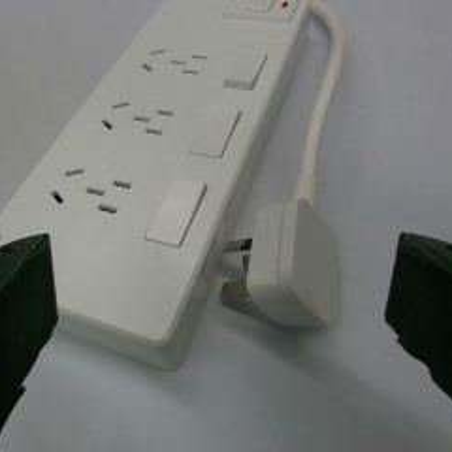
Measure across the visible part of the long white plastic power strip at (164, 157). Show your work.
Actual size ≈ 8.8 cm
Edge pixels: (69, 121), (247, 190)
Size in pixels = sqrt((247 - 69)^2 + (190 - 121)^2) = 191 px
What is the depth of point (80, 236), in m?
0.151
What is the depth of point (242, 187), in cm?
17.0
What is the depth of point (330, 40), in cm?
24.4
